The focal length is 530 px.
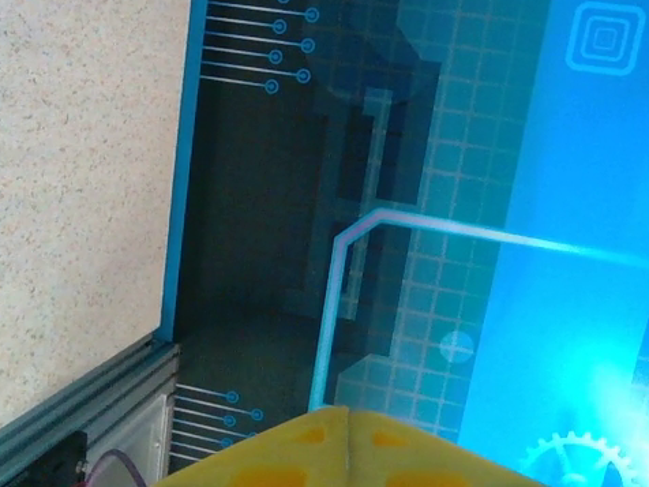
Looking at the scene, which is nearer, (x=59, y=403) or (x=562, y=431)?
(x=59, y=403)

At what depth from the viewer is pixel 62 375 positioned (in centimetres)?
50.2

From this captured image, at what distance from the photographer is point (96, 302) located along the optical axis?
21.08 inches

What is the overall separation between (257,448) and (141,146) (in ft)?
1.775

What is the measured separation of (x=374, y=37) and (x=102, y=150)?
1.127ft

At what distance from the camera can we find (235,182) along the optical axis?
703 millimetres

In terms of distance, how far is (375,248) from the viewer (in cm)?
68.2

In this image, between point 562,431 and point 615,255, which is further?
point 562,431

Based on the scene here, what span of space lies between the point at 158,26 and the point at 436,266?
422 millimetres

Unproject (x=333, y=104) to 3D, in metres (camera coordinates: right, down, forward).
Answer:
(0.012, -0.174, 0.664)

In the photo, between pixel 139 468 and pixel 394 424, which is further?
pixel 139 468

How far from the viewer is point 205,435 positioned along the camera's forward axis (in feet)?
2.524

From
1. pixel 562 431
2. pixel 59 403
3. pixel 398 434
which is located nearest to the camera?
pixel 398 434

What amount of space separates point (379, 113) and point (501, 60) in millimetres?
156

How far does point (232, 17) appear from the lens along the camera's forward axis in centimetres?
67.1

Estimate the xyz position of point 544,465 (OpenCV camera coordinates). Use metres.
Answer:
(0.289, 0.292, 0.685)

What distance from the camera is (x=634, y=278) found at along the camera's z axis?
627 mm

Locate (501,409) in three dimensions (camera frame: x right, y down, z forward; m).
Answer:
(0.231, 0.217, 0.684)

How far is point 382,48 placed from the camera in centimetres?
64.2

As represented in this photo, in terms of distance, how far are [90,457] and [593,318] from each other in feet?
1.986

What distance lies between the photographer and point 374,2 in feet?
2.083

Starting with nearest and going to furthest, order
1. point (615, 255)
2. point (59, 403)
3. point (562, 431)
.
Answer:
point (59, 403) < point (615, 255) < point (562, 431)

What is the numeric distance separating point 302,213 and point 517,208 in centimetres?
27.0
